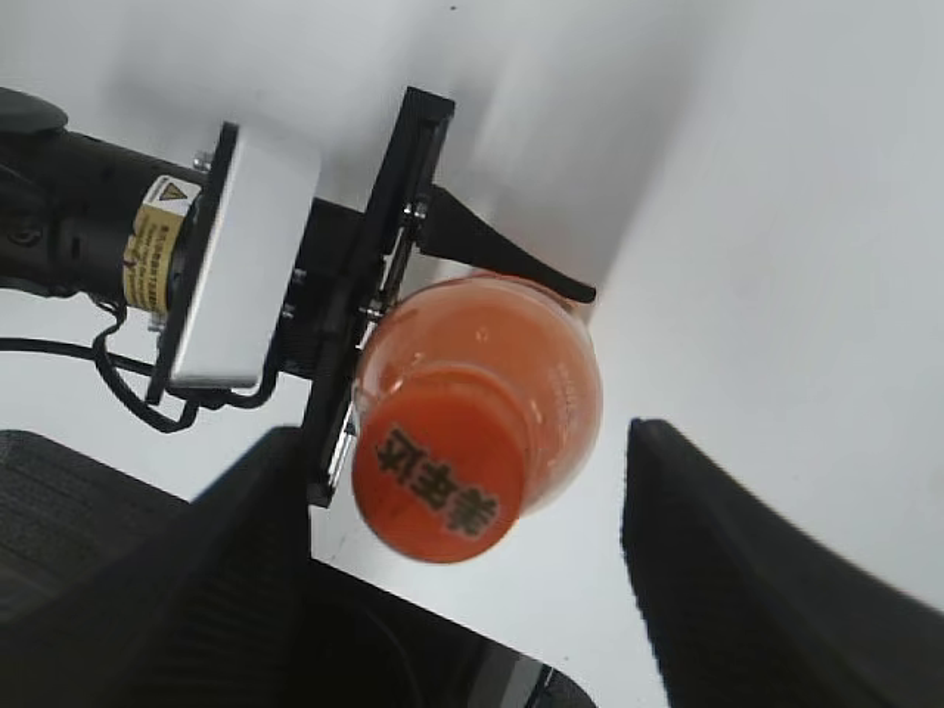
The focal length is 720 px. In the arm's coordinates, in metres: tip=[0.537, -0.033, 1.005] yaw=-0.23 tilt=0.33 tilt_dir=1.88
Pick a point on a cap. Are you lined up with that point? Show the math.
Cap: pixel (444, 469)
Going straight down, the gripper lands at: (468, 478)
Error right in the image ~ -0.003 m
Error up in the image ~ 0.003 m
Image right, in the arm's axes = (cos(yaw), sin(yaw)) = (cos(-0.23), sin(-0.23)) = (0.974, -0.228)
Image up, in the arm's axes = (-sin(yaw), cos(yaw)) = (0.228, 0.974)
Move = error right * image right + error up * image up = -0.003 * (0.974, -0.228) + 0.003 * (0.228, 0.974) = (-0.002, 0.004) m
Goal = tip + move = (0.537, -0.033) + (-0.002, 0.004) = (0.535, -0.029) m
Distance to move = sqrt((-0.002)**2 + 0.004**2) = 0.004 m
Lined up (within 0.02 m)? 0.004 < 0.02, so yes
